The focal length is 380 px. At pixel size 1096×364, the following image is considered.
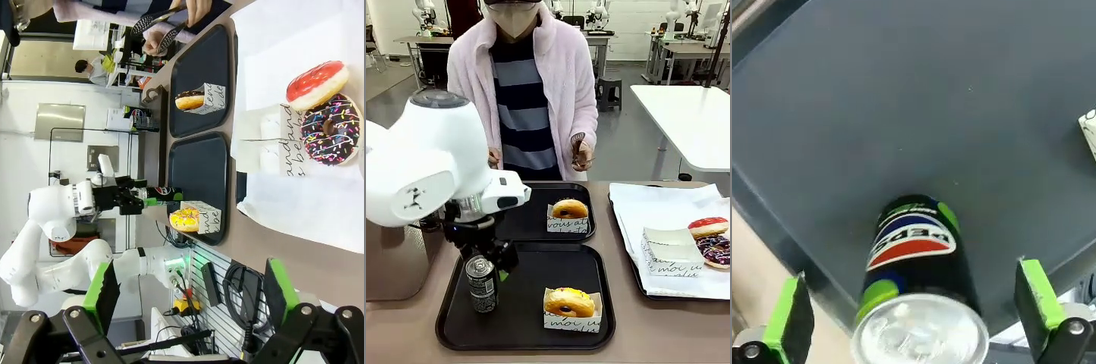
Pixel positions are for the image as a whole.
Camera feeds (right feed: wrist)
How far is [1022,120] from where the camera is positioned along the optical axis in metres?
0.224

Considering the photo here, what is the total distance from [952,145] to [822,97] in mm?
84

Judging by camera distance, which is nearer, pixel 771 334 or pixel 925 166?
pixel 771 334

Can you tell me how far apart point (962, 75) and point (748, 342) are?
0.178m

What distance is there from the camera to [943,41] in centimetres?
20.8

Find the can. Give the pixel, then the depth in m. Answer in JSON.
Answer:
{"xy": [912, 259], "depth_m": 0.154}

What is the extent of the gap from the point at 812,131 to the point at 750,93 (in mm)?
48

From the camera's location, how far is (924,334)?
0.132 m

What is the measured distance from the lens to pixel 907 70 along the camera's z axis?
0.702 ft

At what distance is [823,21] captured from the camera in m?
0.204

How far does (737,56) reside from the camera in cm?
20.8

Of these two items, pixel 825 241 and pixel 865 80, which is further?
pixel 825 241

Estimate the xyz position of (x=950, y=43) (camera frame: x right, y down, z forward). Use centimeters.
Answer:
(2.2, -8.0, 20.9)

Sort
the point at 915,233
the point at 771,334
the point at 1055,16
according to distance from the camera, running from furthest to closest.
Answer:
the point at 1055,16 > the point at 915,233 > the point at 771,334

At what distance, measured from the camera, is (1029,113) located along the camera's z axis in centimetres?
22.2

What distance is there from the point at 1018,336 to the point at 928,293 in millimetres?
389

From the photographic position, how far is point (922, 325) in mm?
132

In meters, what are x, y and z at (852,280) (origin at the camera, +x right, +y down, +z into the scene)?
(-0.042, 0.069, 0.256)
